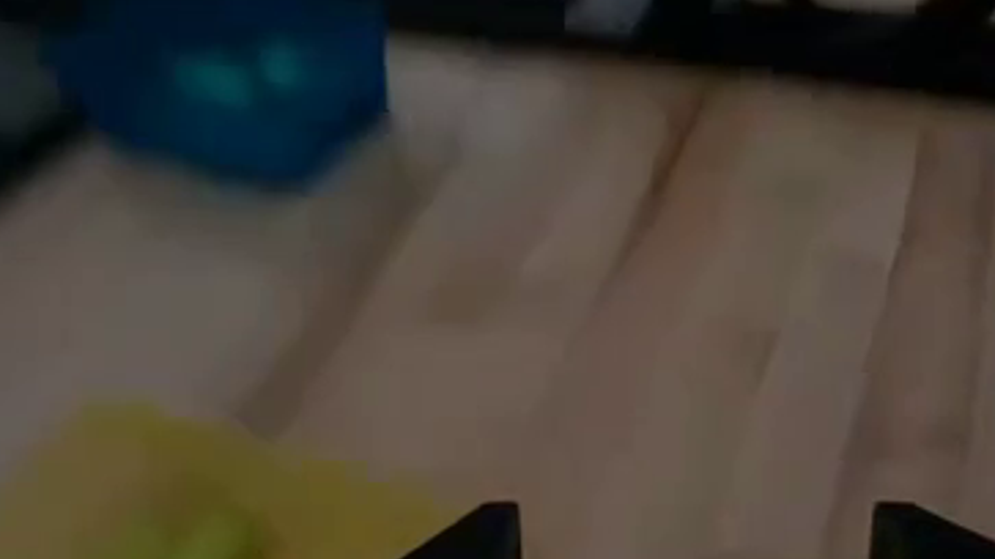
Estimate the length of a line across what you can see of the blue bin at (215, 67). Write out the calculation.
Physical size ≈ 19.7 cm
Edges: (58, 75), (385, 75)
Apparent size = 385 − 58 = 327 px
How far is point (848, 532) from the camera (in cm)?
35.3
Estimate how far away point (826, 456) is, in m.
0.378
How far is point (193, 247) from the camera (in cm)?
50.1
